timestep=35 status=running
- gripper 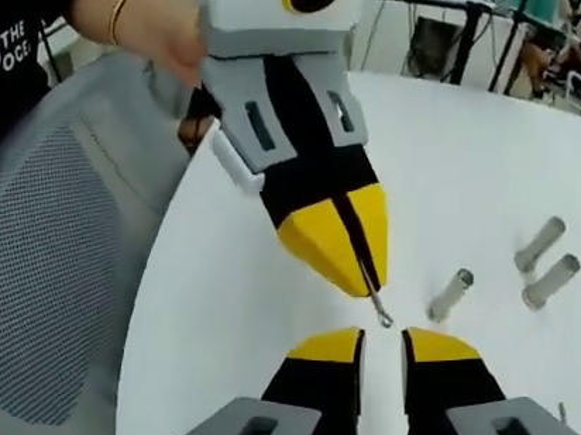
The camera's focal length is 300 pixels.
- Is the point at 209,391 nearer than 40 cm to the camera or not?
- Yes
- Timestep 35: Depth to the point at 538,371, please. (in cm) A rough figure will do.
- 16 cm from the camera.
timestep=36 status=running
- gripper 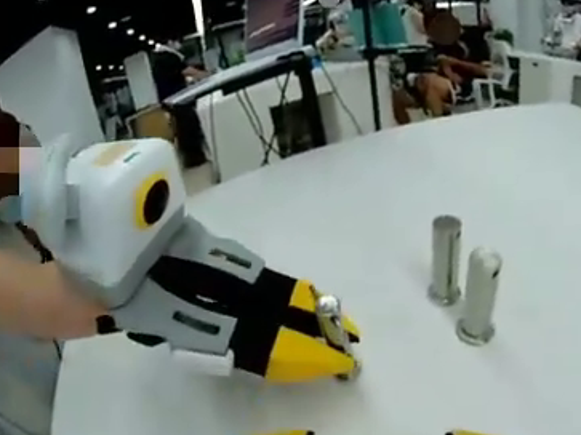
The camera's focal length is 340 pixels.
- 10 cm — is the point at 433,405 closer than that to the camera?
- No
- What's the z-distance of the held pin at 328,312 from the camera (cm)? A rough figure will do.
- Estimated at 16 cm.
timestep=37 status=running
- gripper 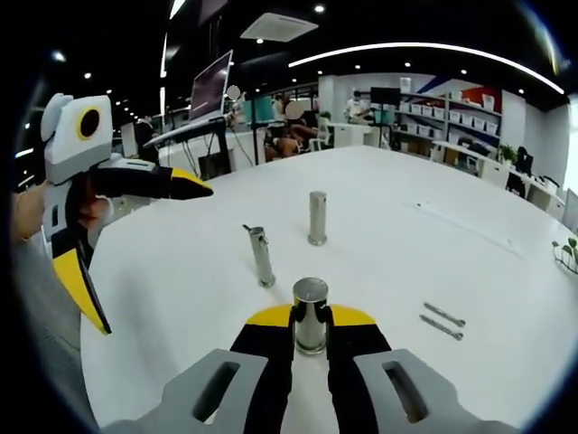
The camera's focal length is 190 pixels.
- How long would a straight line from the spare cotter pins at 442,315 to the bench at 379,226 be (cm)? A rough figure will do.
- I get 16 cm.
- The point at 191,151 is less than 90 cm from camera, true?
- No
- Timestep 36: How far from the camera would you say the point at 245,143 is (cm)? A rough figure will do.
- The camera is 204 cm from the point at 245,143.
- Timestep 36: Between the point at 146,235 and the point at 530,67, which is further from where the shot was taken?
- The more distant is the point at 530,67.
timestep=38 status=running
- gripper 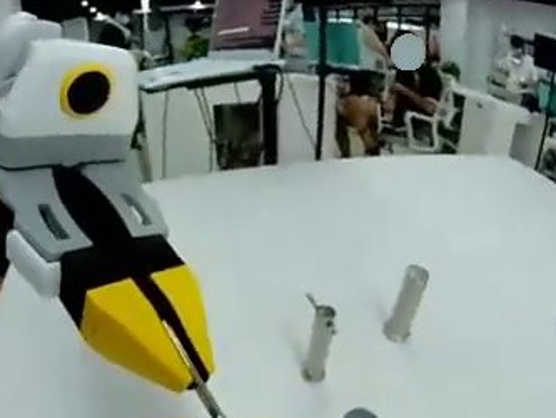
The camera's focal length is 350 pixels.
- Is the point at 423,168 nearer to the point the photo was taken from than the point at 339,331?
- No
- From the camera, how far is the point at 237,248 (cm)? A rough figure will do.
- Roughly 39 cm from the viewpoint.
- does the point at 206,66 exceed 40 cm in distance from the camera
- Yes
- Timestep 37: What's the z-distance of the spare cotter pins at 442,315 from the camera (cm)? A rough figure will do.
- Estimated at 13 cm.
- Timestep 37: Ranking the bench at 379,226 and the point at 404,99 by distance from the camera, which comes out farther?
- The point at 404,99.
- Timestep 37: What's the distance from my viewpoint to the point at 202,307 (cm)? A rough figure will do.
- 15 cm.
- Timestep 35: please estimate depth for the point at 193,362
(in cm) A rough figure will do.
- 20 cm.
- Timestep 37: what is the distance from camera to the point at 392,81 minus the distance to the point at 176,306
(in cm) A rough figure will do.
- It's 368 cm deeper.
